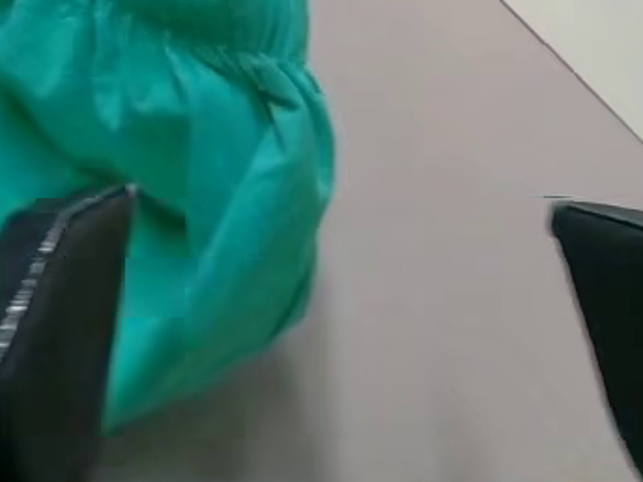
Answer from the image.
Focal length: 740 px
1. Compute the depth of pixel (14,53) in camera coordinates. Answer in a sentence.
In camera coordinates, pixel (14,53) has a depth of 17.4 cm.
2. What is the Euclidean distance between pixel (116,283) and pixel (298,131)? Answer in a sentence.
The segment joining pixel (116,283) and pixel (298,131) has a length of 4.3 cm.
3. At what distance from the camera does pixel (397,421) appear? Answer in a sentence.
In this image, the depth of pixel (397,421) is roughly 23.7 cm.
4. What's the depth of pixel (298,131) in this frame? Answer in a sentence.
Pixel (298,131) sits 12.2 cm from the camera.
5. depth of pixel (249,191)
Answer in a sentence.
The distance from the camera to pixel (249,191) is 12.3 cm.
6. Pixel (249,191) and pixel (14,53): distance? Answer in a sentence.
Measured point to point, pixel (249,191) and pixel (14,53) are 8.9 cm apart.
7. Which would the camera see as farther away: pixel (356,413) or pixel (96,226)? Answer in a sentence.
When pixel (356,413) and pixel (96,226) are compared by camera distance, the farther is pixel (356,413).
